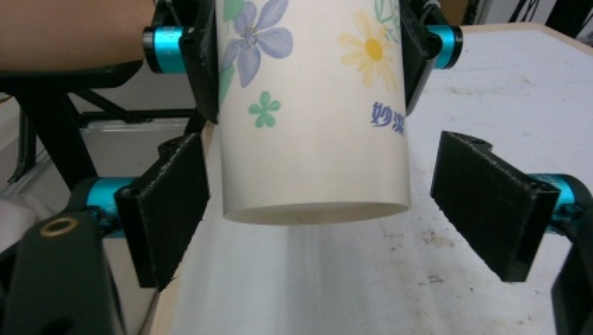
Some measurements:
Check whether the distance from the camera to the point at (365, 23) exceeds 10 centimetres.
no

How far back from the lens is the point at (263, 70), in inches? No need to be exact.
3 inches

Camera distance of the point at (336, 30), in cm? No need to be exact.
7 centimetres

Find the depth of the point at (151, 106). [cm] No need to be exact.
164 centimetres

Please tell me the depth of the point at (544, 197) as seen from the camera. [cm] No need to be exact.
7 centimetres

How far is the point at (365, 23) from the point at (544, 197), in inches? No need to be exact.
2 inches

